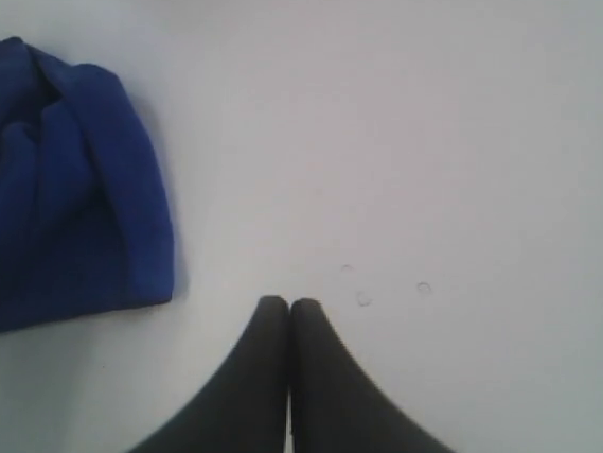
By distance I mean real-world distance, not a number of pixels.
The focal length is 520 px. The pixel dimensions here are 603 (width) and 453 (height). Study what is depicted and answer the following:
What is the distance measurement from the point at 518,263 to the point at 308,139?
0.125 m

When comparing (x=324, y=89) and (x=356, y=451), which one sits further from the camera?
(x=324, y=89)

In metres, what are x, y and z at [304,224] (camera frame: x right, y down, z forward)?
(0.002, -0.001, 0.279)

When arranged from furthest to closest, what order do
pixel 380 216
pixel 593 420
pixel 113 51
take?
pixel 113 51
pixel 380 216
pixel 593 420

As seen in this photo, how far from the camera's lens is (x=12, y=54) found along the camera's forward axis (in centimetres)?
33.0

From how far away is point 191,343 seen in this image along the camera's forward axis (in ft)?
0.941

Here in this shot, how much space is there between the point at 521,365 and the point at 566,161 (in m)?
0.093

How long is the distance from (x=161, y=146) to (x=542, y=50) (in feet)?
0.727

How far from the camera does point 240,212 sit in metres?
0.296

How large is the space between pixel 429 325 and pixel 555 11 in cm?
16.7

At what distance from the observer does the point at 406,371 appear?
242mm

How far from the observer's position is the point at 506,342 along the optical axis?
233 mm

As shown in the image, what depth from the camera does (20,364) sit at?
326 millimetres

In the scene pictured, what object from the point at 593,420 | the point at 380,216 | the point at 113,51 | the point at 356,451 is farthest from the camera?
the point at 113,51

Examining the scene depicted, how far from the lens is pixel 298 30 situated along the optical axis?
312 millimetres

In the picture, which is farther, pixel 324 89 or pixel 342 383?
pixel 324 89

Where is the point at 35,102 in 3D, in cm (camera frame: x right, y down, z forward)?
(-16.7, -7.8, 32.2)

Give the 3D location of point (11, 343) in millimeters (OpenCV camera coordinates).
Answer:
(-184, 73, 333)

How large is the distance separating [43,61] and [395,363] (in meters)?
0.273

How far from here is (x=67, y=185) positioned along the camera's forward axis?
303 mm

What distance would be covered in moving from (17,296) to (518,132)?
30.0 cm

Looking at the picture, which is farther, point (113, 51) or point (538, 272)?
point (113, 51)

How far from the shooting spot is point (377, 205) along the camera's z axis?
0.877 ft
